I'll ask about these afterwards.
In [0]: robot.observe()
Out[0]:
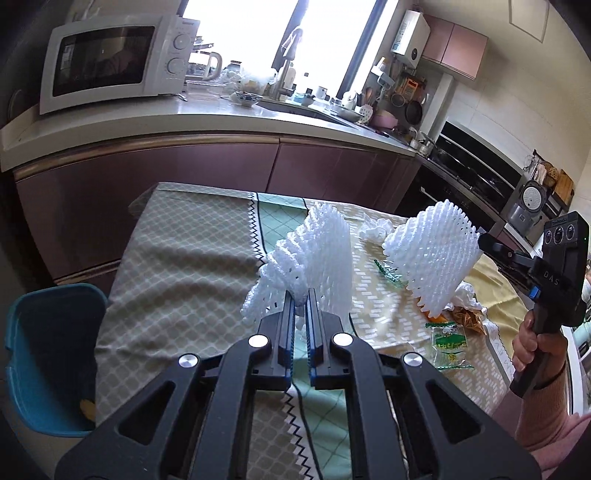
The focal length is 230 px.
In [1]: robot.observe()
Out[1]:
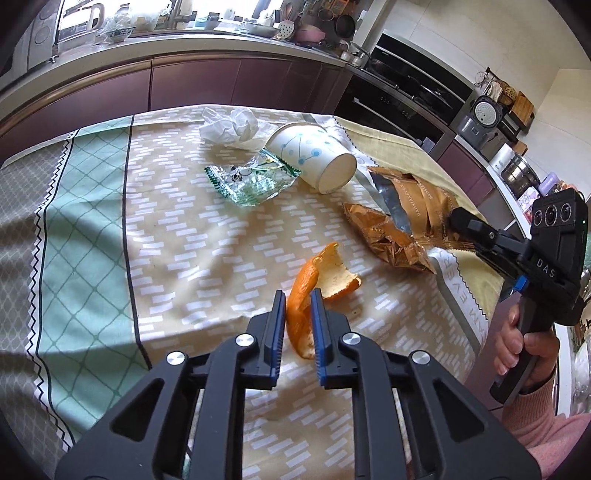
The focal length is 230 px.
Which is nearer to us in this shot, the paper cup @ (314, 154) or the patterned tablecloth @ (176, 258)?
The patterned tablecloth
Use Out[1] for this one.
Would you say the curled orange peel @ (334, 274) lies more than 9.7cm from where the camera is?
Yes
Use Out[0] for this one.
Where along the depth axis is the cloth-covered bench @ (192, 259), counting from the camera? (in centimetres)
22cm
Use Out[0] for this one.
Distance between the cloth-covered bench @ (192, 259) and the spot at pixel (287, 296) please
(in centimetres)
15cm
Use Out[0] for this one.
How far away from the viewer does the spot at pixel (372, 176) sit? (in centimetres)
123cm
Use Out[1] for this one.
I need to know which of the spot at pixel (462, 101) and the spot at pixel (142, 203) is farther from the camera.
The spot at pixel (462, 101)
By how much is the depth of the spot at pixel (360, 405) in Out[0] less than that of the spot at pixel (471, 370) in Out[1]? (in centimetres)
12cm
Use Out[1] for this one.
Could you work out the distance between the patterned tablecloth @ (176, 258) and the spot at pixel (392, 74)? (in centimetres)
179cm
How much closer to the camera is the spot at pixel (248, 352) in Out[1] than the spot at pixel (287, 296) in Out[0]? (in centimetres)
4cm
